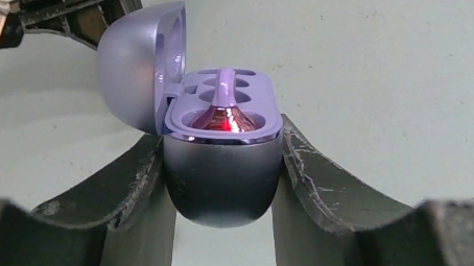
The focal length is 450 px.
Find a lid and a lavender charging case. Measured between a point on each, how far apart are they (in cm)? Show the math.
Lid: at (142, 47), depth: about 9.7 cm
Lavender charging case: at (221, 163), depth: about 9.4 cm
Gap across the image: about 3.0 cm
Depth gap = 9.7 - 9.4 = 0.3 cm
Straight-line distance = sqrt(gap across the image^2 + depth gap^2) = sqrt(3.0^2 + 0.3^2) = 3.0 cm
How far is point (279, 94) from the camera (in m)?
0.389
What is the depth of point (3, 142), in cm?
53.0
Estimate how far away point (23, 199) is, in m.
0.474
